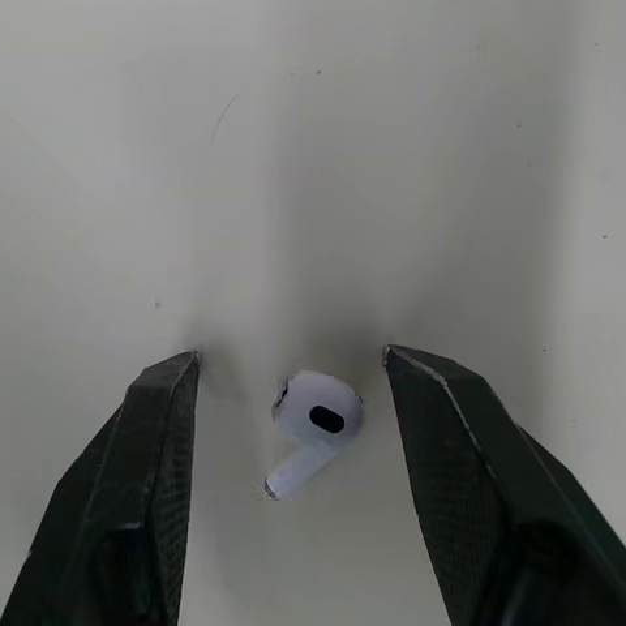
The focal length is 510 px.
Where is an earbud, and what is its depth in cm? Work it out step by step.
Location: (318, 410)
Opposite edges: (274, 405), (329, 461)
Apparent span = sqrt((329 - 274)^2 + (461 - 405)^2) = 78 px
Physical span ≈ 1.6 cm
Depth = focal length * physical span / apparent span = 510 * 1.6 / 78 = 10.5 cm
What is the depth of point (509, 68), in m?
0.09
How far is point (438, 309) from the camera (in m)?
0.10
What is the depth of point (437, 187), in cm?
9.5
